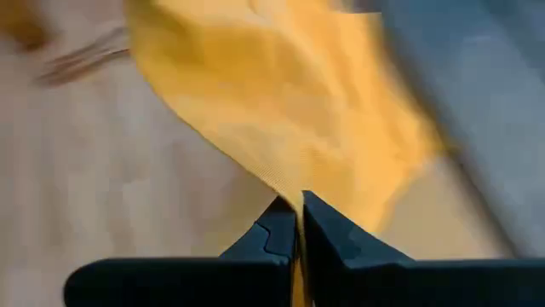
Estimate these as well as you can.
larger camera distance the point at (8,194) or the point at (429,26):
the point at (429,26)
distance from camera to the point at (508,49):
20.1 inches
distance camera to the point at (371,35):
18.7 inches
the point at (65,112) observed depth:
16.2 inches
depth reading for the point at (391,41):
19.2 inches
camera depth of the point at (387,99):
17.3 inches
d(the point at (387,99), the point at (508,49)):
11.3 inches
